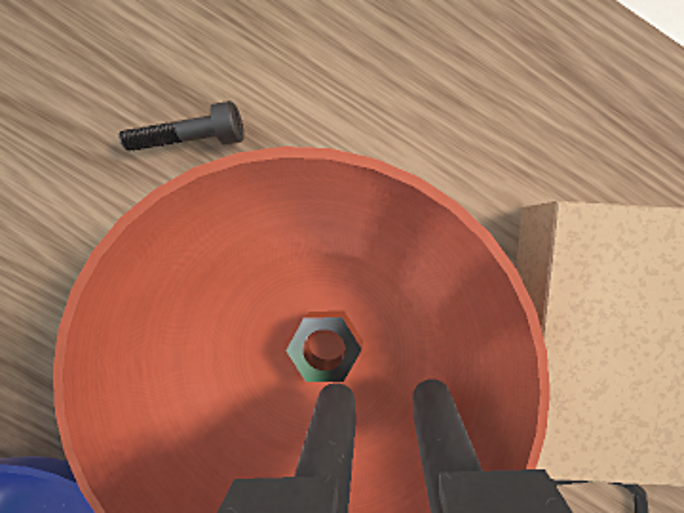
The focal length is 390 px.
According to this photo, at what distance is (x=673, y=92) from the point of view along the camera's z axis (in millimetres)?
152

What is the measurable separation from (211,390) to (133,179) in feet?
0.307

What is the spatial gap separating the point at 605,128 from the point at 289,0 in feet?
0.446

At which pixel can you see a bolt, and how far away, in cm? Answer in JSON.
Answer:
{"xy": [189, 130], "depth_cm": 15.5}

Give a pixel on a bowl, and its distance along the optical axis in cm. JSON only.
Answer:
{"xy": [225, 382], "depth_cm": 16.5}

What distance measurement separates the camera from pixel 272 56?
163mm

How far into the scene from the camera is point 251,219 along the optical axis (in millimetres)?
144

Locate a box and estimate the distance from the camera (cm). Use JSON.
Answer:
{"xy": [681, 341], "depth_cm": 12.7}

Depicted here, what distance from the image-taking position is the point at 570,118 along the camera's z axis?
0.155 meters

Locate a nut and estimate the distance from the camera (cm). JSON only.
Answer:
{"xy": [314, 361], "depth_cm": 15.6}

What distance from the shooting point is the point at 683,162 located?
15.3 cm

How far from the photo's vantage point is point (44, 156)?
6.75 inches

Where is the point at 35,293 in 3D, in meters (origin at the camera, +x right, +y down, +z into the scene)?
(-0.131, 0.017, 0.175)

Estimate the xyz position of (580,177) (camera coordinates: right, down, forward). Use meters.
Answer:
(0.099, -0.032, 0.156)

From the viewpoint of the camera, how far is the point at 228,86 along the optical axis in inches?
6.48

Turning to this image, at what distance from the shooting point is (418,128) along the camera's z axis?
0.160m
